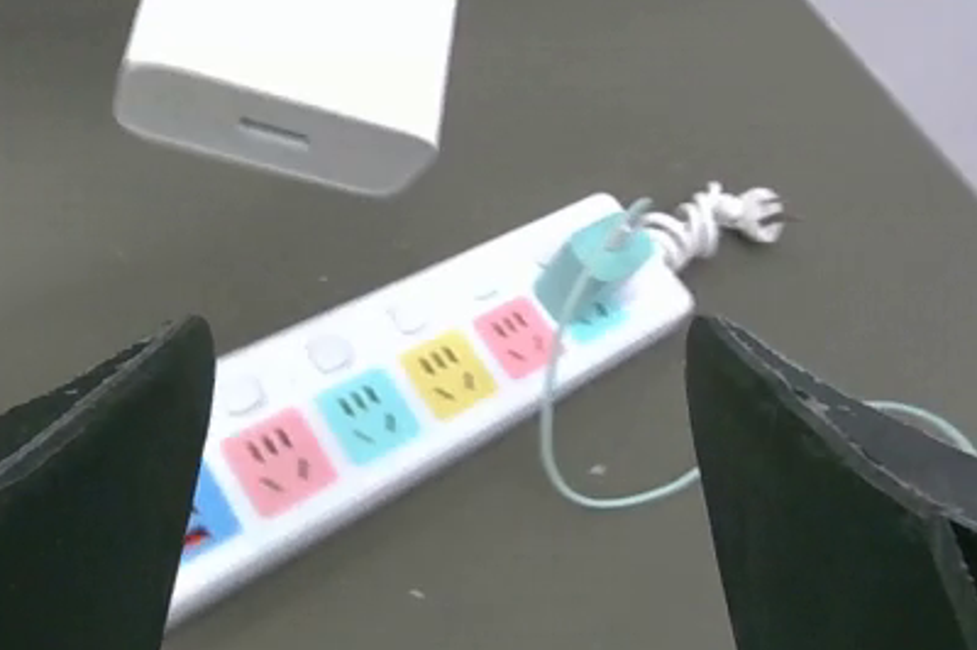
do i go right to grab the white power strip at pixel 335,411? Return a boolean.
false
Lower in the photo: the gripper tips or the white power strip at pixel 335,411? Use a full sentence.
In the photo, the white power strip at pixel 335,411 appears lower than the gripper tips.
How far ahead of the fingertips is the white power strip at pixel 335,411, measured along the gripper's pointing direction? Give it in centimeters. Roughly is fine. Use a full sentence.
Along the tool axis, the white power strip at pixel 335,411 sits beyond the tool tip by 11 centimeters.
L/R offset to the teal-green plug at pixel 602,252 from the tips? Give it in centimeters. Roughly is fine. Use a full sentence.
The sideways correction needed to align the end effector with the teal-green plug at pixel 602,252 is 6 centimeters to the right.
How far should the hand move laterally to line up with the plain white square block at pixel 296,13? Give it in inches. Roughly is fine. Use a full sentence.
Relative to the jaws, the side-to-side position of the plain white square block at pixel 296,13 is 1 inch to the left.
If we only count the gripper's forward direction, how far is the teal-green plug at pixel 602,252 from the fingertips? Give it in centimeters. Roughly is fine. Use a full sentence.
The teal-green plug at pixel 602,252 lies ahead of the gripper tips, along the gripper axis, by 18 centimeters.
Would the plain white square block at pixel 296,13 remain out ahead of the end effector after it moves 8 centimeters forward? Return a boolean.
false
